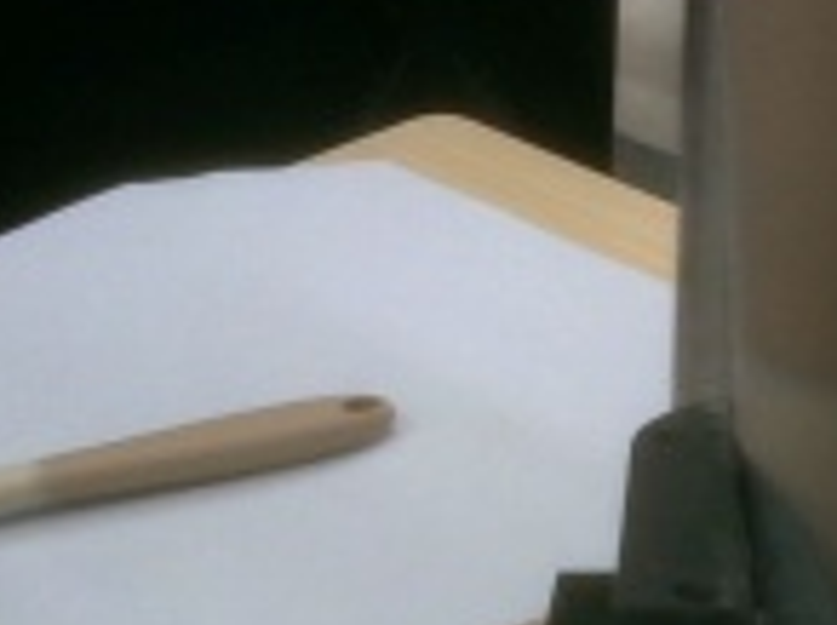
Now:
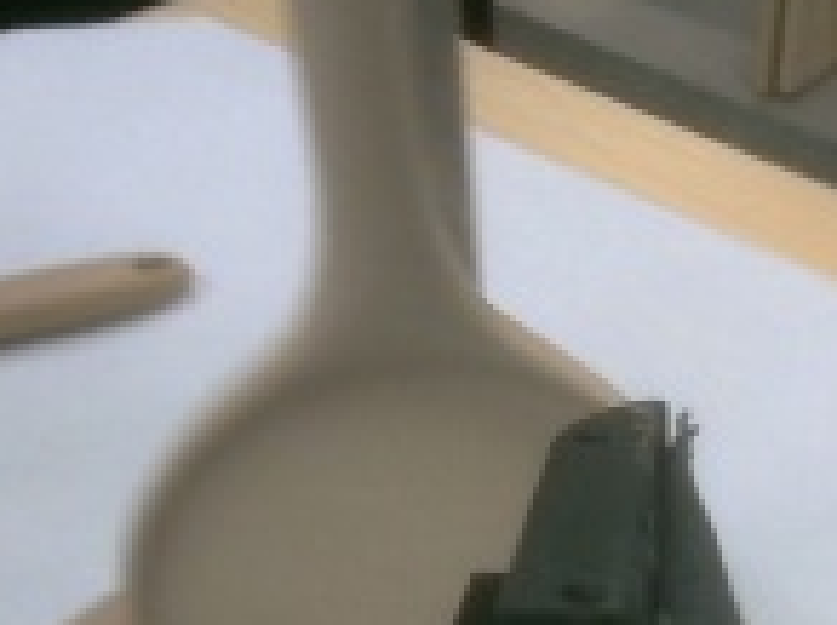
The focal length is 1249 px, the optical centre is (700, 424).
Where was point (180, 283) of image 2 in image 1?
[386, 423]
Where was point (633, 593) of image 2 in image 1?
on the gripper
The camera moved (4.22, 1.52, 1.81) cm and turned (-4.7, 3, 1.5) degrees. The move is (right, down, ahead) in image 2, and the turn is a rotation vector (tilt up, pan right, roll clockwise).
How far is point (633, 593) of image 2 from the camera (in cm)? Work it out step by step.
In image 1: it moves with the camera, so can't triangulate
Depth by eye ≈ 8.1 cm
